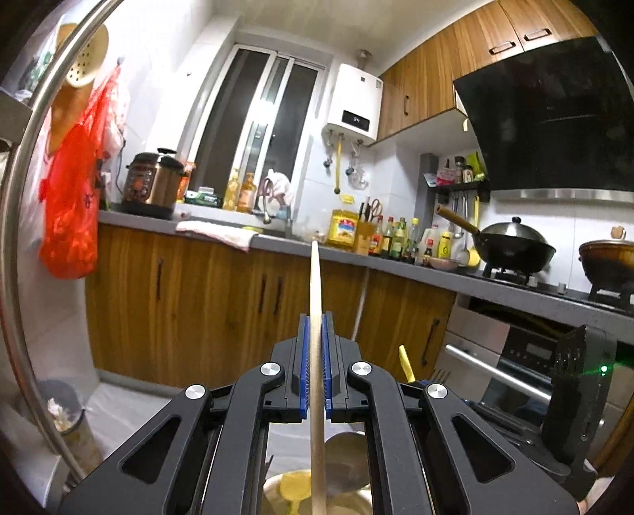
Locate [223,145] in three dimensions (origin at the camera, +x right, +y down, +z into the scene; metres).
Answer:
(-0.619, -0.768, 1.397)

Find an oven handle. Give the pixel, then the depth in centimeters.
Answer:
[499, 372], 38.0 centimeters

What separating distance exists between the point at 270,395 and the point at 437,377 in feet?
2.278

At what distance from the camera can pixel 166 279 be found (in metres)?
0.770

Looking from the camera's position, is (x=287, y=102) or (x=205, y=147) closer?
(x=205, y=147)

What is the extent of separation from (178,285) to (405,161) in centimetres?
143.6

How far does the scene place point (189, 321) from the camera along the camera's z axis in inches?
32.17

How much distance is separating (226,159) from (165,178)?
66.3cm

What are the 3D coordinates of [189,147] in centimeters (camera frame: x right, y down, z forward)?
(-83.7, -74.4, 131.0)

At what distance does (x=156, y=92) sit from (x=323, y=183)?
3.879 ft

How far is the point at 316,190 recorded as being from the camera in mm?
1490

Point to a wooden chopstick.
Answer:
[316, 285]

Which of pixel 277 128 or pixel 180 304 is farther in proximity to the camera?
pixel 277 128

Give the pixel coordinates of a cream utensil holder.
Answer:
(274,489)

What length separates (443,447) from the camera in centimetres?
4.1

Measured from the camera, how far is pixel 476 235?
0.678m

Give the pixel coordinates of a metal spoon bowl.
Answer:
[344,459]

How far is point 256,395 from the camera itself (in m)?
0.062

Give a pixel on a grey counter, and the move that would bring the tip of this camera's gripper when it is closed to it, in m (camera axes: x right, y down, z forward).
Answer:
(436,273), offset (0.341, -0.002, 0.515)

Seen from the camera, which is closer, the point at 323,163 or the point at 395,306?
the point at 395,306

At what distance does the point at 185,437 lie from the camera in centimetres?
4.2

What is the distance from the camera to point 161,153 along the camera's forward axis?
0.847 m
